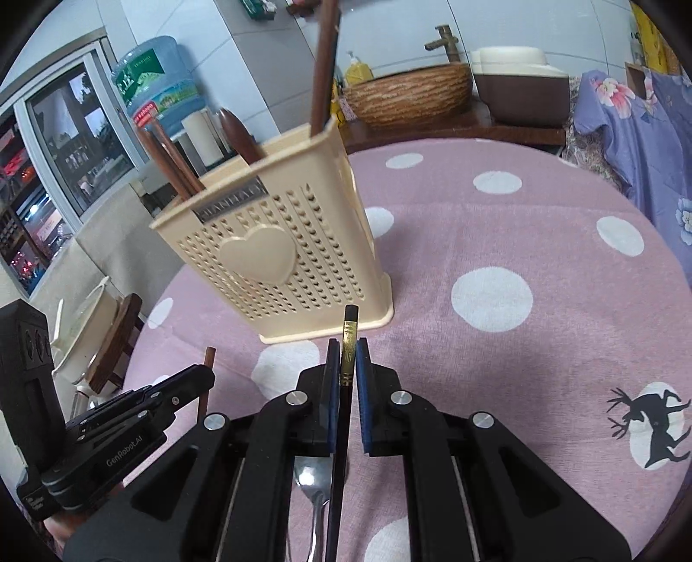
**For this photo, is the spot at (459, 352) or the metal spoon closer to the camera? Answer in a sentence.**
Of the spot at (459, 352) and the metal spoon, nearest the camera position is the metal spoon.

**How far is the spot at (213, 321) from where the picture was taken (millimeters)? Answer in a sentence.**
Relative to the camera, the spot at (213, 321) sits at a depth of 305mm.

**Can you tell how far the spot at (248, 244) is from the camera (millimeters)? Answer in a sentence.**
As far as I can tell, the spot at (248, 244) is 159mm from the camera.

